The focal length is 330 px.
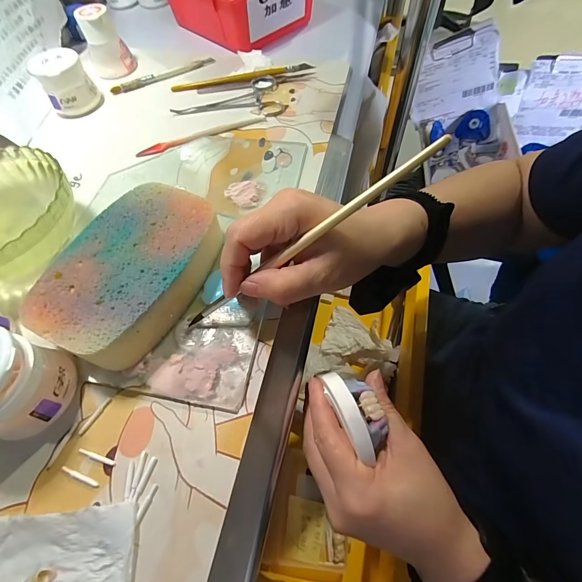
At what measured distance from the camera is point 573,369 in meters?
0.194

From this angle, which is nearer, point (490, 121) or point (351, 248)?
point (351, 248)

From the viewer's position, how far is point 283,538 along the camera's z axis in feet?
1.051

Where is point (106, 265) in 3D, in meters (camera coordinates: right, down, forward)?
(-0.124, -0.017, 0.219)

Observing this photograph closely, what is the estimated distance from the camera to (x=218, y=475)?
0.606ft

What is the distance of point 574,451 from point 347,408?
117 millimetres

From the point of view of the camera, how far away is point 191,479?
0.185 meters

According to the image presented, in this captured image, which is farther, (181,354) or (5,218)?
(5,218)

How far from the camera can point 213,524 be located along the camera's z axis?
0.173m

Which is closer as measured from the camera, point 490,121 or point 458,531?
point 458,531

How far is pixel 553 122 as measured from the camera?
677 mm

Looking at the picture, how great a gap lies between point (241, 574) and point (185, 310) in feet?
0.518

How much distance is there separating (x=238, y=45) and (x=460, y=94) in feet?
1.430

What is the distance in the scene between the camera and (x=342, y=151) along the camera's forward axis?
0.344 m

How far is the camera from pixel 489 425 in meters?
0.264

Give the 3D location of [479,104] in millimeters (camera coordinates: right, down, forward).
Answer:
(364, -360, 632)

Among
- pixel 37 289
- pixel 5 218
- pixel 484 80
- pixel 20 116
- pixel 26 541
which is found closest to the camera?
pixel 26 541

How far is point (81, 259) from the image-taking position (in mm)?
224

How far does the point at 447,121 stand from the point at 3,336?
77.1cm

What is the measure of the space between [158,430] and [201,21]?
0.506 metres

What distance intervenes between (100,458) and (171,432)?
0.042 metres

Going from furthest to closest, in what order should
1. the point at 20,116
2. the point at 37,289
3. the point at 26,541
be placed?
the point at 20,116
the point at 37,289
the point at 26,541

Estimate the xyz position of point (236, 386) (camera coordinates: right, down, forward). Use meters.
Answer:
(-0.034, 0.060, 0.207)
